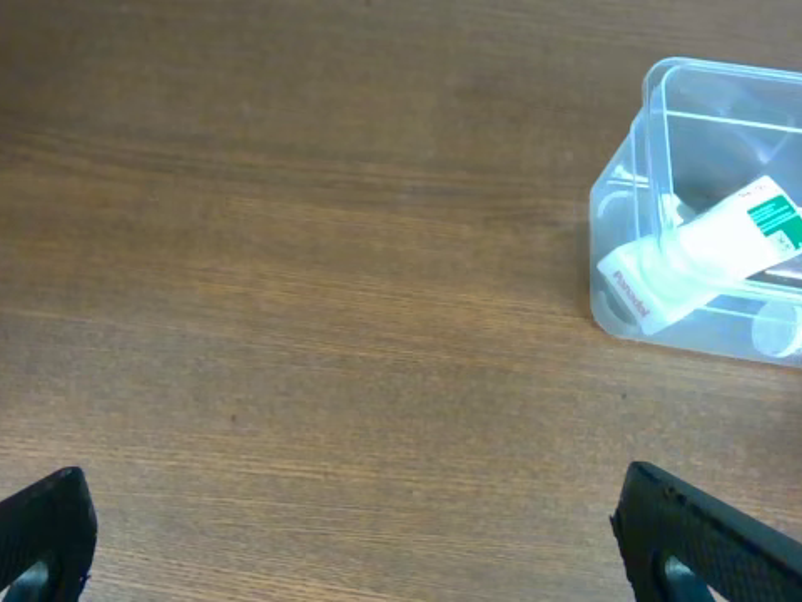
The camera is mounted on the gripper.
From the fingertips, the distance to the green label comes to 298 millimetres.
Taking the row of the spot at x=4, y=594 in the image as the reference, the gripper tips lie above it.
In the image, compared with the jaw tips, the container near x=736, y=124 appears higher.
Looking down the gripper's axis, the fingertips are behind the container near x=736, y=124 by 241 millimetres.
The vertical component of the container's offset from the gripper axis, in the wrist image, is 30 millimetres up.
